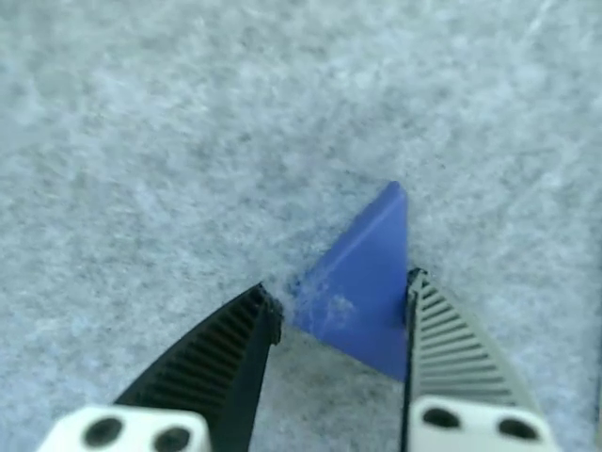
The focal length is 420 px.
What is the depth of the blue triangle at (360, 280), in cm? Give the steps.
Actual size ≈ 2.6 cm
Endpoints: (302, 280), (406, 281)
Apparent size = √((406 − 302)² + (281 − 280)²) = 104 px
Distance from the camera = focal length × actual size ÷ apparent size = 420 × 2.6 ÷ 104 = 10.5 cm
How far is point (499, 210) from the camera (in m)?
0.102
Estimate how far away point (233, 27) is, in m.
0.081
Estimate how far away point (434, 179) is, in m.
0.098
